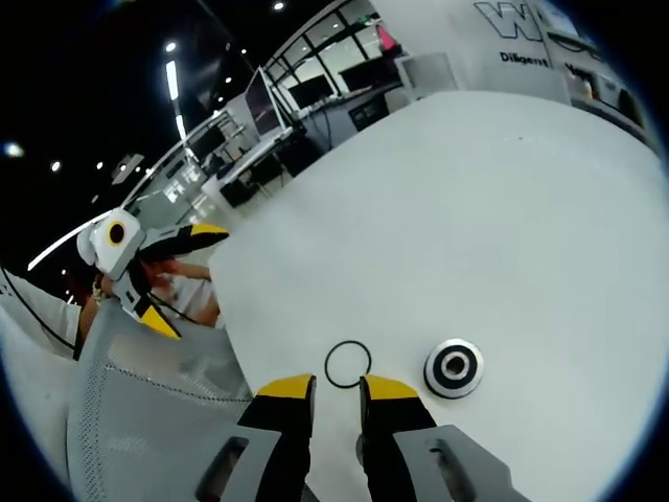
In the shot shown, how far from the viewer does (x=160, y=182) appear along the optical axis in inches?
139.12

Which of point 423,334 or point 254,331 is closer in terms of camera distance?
point 423,334

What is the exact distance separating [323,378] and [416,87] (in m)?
1.887

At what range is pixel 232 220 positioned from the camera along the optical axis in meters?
3.369

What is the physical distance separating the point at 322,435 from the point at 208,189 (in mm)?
3880

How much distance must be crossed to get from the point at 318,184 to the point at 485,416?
47.4 cm

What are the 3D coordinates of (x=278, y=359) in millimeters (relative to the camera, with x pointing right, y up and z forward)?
(-62, -97, 213)

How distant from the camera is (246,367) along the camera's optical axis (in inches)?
8.79

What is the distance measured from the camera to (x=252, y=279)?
0.330 metres

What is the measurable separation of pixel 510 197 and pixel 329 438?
1.056 feet

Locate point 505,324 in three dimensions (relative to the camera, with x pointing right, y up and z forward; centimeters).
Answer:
(13.3, -4.6, 13.3)

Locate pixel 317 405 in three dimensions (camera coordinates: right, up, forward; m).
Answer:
(-0.017, -0.119, 0.163)

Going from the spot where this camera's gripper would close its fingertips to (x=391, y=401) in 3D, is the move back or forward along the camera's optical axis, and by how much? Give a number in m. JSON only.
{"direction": "back", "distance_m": 0.048}

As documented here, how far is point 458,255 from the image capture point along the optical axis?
7.64 inches

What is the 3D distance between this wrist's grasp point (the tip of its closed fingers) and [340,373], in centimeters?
5.8

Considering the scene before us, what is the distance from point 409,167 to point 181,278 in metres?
0.796

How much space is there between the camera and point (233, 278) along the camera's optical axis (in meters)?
0.364

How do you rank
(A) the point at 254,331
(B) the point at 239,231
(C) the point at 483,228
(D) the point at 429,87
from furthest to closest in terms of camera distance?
(D) the point at 429,87 > (B) the point at 239,231 > (A) the point at 254,331 > (C) the point at 483,228

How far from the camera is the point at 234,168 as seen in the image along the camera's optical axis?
638 millimetres

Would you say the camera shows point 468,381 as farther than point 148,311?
No

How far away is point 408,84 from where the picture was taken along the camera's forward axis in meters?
1.191

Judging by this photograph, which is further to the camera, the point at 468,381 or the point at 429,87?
the point at 429,87

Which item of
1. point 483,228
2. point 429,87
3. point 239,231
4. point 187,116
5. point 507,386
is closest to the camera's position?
point 507,386

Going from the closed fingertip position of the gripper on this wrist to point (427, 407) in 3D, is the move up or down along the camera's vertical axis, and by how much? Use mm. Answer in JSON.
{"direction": "down", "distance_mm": 39}

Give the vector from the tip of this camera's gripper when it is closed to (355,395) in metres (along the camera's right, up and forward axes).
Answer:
(0.011, -0.042, 0.031)

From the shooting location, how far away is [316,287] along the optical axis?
10.07 inches

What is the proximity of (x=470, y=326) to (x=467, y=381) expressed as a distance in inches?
2.05
